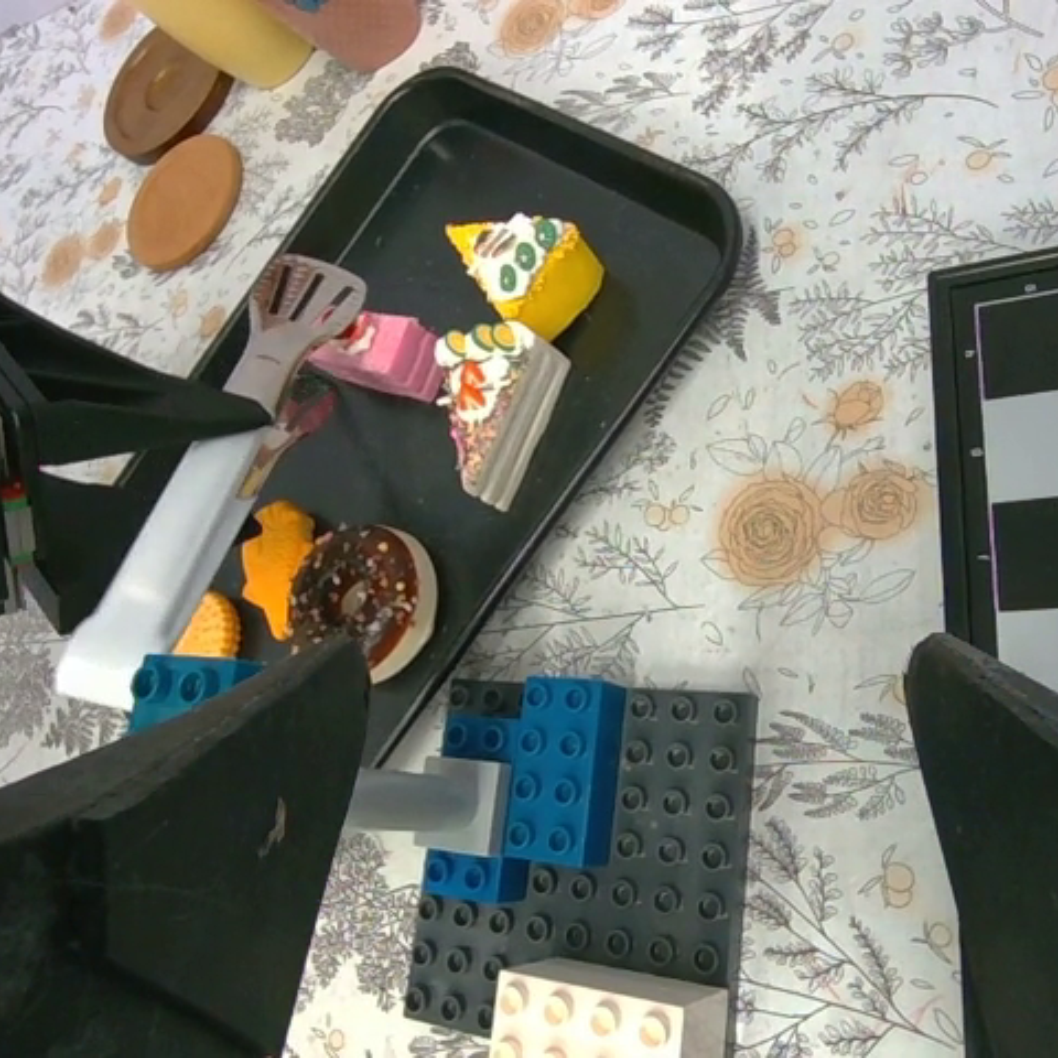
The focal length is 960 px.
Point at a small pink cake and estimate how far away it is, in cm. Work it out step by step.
Pixel: (375, 358)
Endpoints: (370, 387), (388, 316)
Size in pixels = sqrt((388 - 370)^2 + (387 - 316)^2) = 73 px
Real size ≈ 3.2 cm
Depth = focal length * real size / size in pixels = 960 * 3.2 / 73 = 42.1 cm
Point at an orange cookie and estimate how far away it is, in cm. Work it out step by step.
Pixel: (278, 549)
Endpoints: (261, 608), (288, 504)
Size in pixels = sqrt((288 - 261)^2 + (608 - 504)^2) = 107 px
Real size ≈ 5.0 cm
Depth = focal length * real size / size in pixels = 960 * 5.0 / 107 = 44.9 cm
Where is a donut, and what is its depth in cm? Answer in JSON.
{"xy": [362, 596], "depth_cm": 39.0}
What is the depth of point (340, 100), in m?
0.540
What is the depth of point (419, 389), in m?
0.431
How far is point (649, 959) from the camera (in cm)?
31.8
